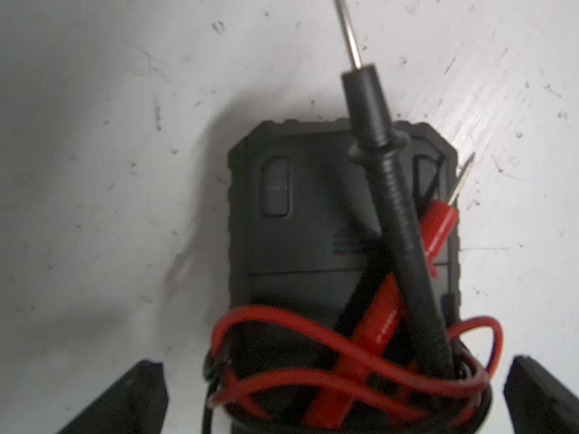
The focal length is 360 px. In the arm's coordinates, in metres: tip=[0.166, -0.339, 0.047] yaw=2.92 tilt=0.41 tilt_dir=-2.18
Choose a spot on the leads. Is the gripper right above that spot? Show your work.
Leads: at (251, 317)
Going straight down, the gripper lands at: (337, 373)
Error right in the image ≈ -0.022 m
Error up in the image ≈ 0.019 m
Image right, in the arm's axes = (cos(yaw), sin(yaw)) = (cos(2.92), sin(2.92)) = (-0.976, 0.220)
Image up, in the arm's axes = (-sin(yaw), cos(yaw)) = (-0.220, -0.976)
Move = error right * image right + error up * image up = -0.022 * (-0.976, 0.220) + 0.019 * (-0.220, -0.976) = (0.017, -0.023) m
New position = tip + move = (0.166, -0.339) + (0.017, -0.023) = (0.183, -0.362) m
Length of the move = sqrt(0.017^2 + (-0.023)^2) = 0.029 m
Lined up (within 0.02 m)? 0.029 >= 0.02, so no
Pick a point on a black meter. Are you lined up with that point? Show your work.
Black meter: at (291, 217)
Going straight down, the gripper lands at: (337, 373)
Error right in the image ≈ -0.012 m
Error up in the image ≈ 0.039 m
Image right, in the arm's axes = (cos(yaw), sin(yaw)) = (cos(2.92), sin(2.92)) = (-0.976, 0.220)
Image up, in the arm's axes = (-sin(yaw), cos(yaw)) = (-0.220, -0.976)
Move = error right * image right + error up * image up = -0.012 * (-0.976, 0.220) + 0.039 * (-0.220, -0.976) = (0.003, -0.041) m
New position = tip + move = (0.166, -0.339) + (0.003, -0.041) = (0.169, -0.380) m
Length of the move = sqrt(0.003^2 + (-0.041)^2) = 0.041 m
Lined up (within 0.02 m)? 0.041 >= 0.02, so no
